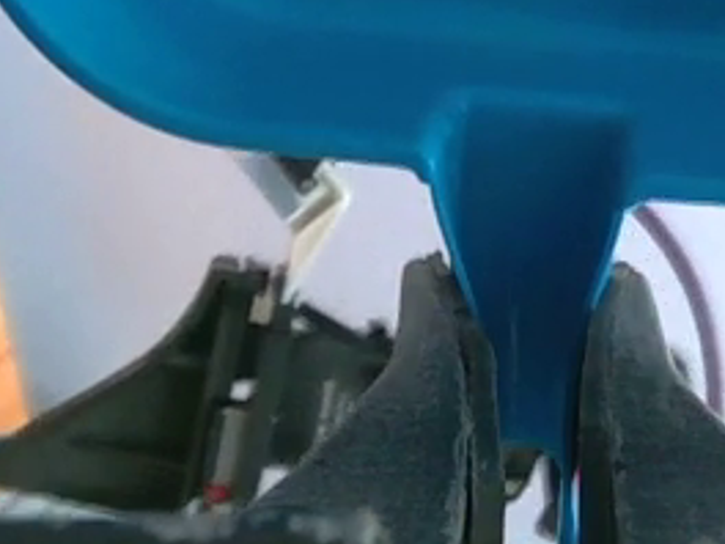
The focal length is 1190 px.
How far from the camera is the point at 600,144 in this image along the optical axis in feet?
0.392

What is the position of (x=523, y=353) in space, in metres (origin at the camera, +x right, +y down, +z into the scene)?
(0.015, 0.007, 0.111)

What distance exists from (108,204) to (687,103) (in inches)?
33.49

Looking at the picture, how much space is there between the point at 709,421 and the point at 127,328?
906 millimetres

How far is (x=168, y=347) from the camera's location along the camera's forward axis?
1.565ft

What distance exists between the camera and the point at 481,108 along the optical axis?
122 mm

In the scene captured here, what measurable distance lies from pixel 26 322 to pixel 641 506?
945mm

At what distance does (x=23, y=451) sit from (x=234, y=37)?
1.255 feet

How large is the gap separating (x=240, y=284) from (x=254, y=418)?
0.167 feet

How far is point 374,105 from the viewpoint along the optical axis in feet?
0.408

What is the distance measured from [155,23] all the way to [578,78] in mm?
46

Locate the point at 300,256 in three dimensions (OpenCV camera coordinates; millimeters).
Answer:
(-24, -7, 506)

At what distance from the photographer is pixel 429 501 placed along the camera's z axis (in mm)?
77

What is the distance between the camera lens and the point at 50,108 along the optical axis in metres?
0.922

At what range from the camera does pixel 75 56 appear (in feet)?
0.408

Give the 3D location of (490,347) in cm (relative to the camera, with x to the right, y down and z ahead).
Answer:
(1.2, 0.7, 10.9)

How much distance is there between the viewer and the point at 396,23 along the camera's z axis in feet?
0.436

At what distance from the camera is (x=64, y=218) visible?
94.9 centimetres
